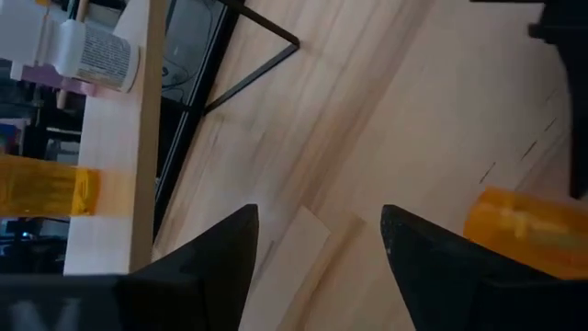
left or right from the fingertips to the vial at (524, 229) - right
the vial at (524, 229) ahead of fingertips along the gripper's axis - 2 cm
